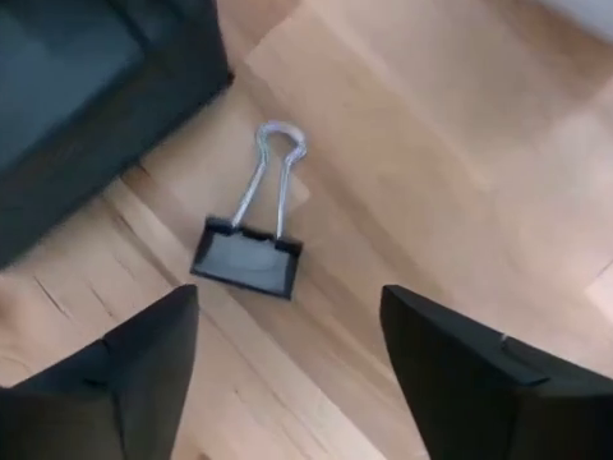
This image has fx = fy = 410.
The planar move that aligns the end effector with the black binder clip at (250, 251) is 12 mm left and 0 mm up.
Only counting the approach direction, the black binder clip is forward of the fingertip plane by 32 mm.
